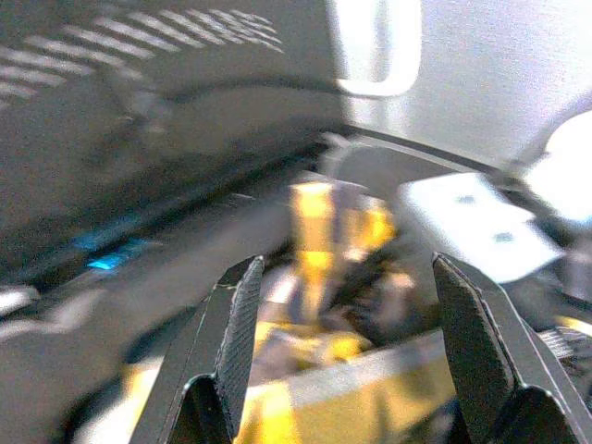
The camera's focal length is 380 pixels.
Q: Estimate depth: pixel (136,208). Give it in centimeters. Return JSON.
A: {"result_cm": 32.7}
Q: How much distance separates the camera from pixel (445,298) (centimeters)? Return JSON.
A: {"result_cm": 10.3}
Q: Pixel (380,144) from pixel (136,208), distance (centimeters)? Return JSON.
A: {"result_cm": 25.9}
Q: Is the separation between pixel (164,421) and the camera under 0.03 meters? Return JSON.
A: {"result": false}
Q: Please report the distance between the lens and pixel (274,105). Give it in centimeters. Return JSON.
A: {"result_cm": 38.7}
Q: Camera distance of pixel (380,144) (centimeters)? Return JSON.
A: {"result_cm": 41.8}
